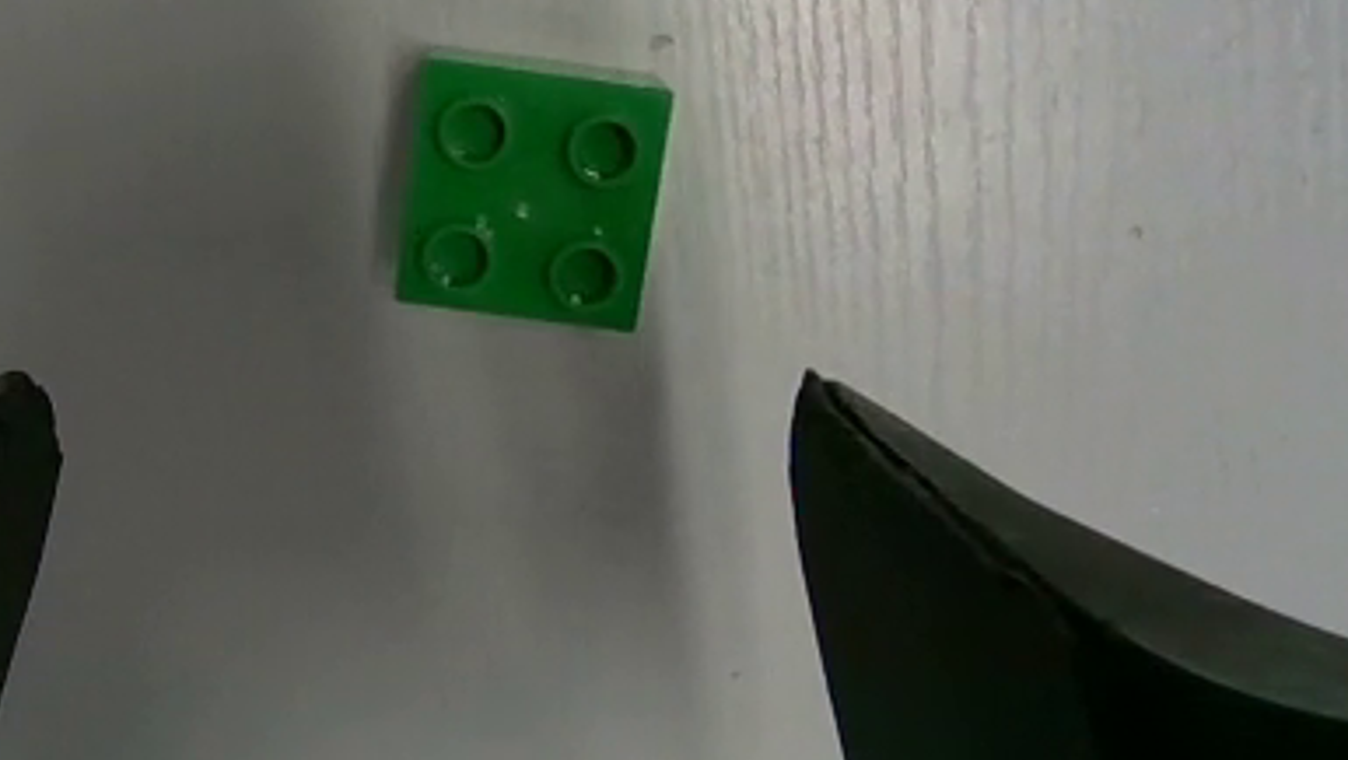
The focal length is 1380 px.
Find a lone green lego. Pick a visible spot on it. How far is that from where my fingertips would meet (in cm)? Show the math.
Where the fingertips would meet: pixel (419, 408), depth ~ 14.9 cm
Lone green lego: pixel (537, 187), depth ~ 17.3 cm
Forward = object depth - fingertip depth = 17.3 - 14.9 = 2.4 cm
Right of the fingertips ~ 1.4 cm
Down from the fingertips ~ -2.5 cm
Straight-line distance = sqrt(forward**2 + right**2 + down**2) = sqrt(2.4**2 + 1.4**2 + (-2.5)**2) = 3.7 cm
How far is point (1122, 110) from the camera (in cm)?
18.7
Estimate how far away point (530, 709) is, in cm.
21.1
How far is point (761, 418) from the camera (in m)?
0.199
